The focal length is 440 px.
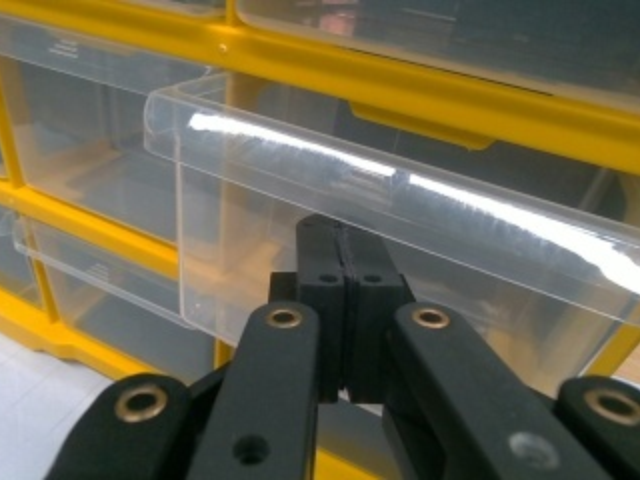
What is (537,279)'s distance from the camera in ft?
0.261

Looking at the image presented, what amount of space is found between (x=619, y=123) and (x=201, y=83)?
111mm

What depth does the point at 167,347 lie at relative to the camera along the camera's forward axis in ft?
0.747

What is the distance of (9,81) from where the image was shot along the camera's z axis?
0.178 m

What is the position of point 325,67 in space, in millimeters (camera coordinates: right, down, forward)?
(1, -48, 120)

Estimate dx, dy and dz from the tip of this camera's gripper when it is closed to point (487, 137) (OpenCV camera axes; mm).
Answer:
(41, -34, 4)

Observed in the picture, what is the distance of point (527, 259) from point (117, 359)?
9.42 inches

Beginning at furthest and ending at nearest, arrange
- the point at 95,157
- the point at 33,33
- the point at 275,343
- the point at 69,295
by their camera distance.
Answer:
the point at 69,295 > the point at 95,157 > the point at 33,33 > the point at 275,343

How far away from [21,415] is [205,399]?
239mm

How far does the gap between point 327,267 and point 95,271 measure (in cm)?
15.3

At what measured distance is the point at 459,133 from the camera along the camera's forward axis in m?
0.119

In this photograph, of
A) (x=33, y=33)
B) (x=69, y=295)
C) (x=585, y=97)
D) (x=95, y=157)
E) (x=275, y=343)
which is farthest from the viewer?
(x=69, y=295)

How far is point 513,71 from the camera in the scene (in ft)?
0.348

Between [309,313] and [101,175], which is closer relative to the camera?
[309,313]

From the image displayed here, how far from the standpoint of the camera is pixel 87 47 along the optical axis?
0.144m

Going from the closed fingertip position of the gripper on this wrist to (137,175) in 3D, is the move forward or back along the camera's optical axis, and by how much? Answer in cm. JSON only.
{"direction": "forward", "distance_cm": 6.4}

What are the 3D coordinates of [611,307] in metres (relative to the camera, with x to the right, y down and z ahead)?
(0.050, 0.012, 0.077)

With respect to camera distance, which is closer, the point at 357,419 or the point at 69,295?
the point at 357,419

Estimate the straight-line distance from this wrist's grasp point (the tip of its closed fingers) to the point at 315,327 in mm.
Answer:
41

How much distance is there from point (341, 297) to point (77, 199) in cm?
16.6

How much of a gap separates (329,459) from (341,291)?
16.8 centimetres

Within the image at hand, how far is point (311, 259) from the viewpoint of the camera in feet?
0.304

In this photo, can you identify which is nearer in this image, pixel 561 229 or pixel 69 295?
pixel 561 229

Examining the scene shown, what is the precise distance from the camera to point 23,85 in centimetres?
17.7

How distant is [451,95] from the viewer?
11.1 centimetres

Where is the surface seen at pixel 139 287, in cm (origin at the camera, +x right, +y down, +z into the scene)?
(-8.2, 2.1, 19.3)

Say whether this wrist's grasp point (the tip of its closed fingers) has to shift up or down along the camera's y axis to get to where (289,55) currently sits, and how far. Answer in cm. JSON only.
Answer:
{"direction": "up", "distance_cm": 5.9}
